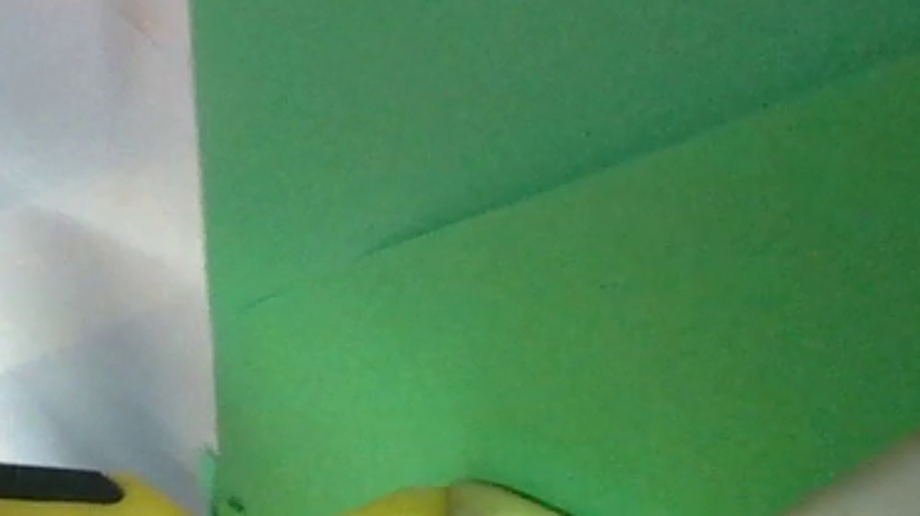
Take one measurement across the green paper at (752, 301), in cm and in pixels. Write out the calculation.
Real size ~ 2.5 cm
Endpoints: (693, 141), (819, 482)
Apparent size = sqrt((819 - 693)**2 + (482 - 141)**2) = 364 px
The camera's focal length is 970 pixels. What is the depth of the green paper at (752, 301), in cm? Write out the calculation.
Depth = focal length * real size / apparent size = 970 * 2.5 / 364 = 6.7 cm
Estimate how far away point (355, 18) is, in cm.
8.5
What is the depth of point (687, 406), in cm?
7.1
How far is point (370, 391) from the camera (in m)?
0.101
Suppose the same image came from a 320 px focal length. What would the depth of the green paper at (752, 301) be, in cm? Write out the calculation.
Depth = focal length * real size / apparent size = 320 * 2.5 / 364 = 2.2 cm
